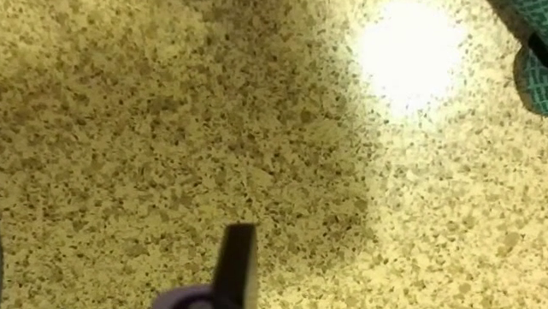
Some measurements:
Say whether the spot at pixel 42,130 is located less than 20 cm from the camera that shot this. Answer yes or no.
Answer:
No.
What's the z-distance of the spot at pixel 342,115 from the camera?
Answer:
37.6 cm.
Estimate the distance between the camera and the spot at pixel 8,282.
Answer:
39.1 cm.
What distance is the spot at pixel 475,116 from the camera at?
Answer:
37.4 cm.
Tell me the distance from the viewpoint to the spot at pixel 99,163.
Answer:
38.2 cm.
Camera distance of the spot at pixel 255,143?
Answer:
37.9 cm.
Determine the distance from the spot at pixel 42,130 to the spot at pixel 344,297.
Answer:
20.8 cm.
